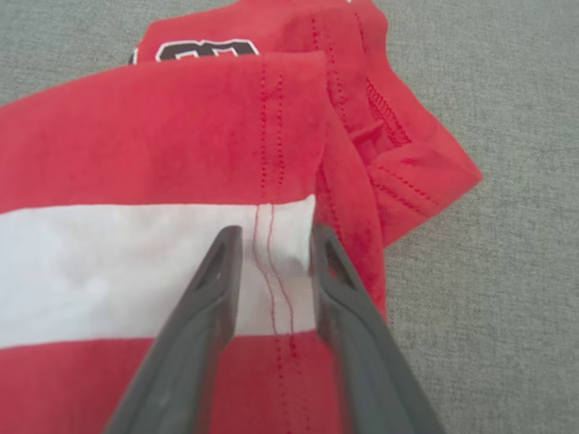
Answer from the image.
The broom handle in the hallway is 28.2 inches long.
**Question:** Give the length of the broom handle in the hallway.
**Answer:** 28.2 inches

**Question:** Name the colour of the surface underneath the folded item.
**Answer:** Grey

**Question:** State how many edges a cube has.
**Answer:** A cube has twelve edges.

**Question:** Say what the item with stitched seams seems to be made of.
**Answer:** Fabric

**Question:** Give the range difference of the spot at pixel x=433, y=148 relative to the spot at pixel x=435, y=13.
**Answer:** -4.1 cm

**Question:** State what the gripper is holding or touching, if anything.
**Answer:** The gripper's fingers are at the edge of a red and white striped cloth garment.

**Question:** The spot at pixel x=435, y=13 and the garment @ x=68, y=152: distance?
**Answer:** 16.3 cm

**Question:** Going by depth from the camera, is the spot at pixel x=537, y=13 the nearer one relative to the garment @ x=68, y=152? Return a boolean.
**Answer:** false

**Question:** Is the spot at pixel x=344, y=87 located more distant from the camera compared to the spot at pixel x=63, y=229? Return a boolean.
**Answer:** true

